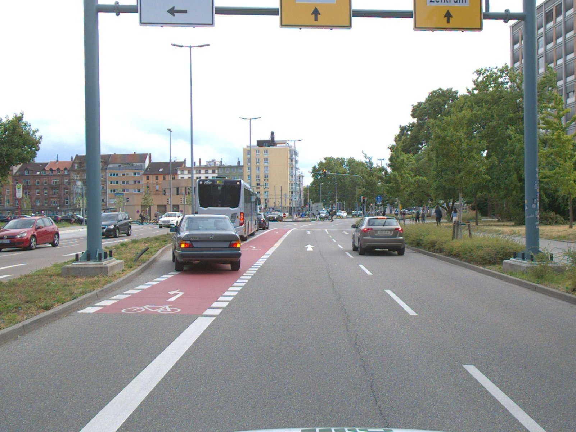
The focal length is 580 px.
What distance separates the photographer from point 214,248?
14.4m

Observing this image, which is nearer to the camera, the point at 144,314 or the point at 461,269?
the point at 144,314

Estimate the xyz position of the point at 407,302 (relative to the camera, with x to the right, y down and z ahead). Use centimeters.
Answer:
(208, 143, 1001)

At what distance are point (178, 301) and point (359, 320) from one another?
340 centimetres

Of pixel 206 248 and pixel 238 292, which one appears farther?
pixel 206 248

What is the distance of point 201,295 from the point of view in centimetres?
1094

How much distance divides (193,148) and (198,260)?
26.5 m

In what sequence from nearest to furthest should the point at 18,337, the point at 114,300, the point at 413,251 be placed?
1. the point at 18,337
2. the point at 114,300
3. the point at 413,251

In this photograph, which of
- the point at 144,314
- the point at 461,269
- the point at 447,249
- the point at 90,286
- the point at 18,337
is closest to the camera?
the point at 18,337

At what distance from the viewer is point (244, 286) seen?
12091mm

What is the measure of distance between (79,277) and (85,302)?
148 inches

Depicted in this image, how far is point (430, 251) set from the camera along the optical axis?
22.0 metres

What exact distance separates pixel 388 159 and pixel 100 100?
2304 cm

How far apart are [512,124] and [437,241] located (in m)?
24.2

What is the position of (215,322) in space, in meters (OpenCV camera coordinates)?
(-1.02, 1.43, 8.28)

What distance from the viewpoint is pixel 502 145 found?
4312 cm

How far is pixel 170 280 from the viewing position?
519 inches

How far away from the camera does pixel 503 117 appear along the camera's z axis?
1707 inches

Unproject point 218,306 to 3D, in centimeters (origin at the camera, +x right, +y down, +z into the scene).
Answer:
(-114, 141, 963)

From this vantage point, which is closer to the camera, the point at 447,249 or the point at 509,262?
the point at 509,262

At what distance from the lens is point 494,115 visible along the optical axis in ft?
138

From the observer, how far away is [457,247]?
1884 cm

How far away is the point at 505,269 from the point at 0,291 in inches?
455
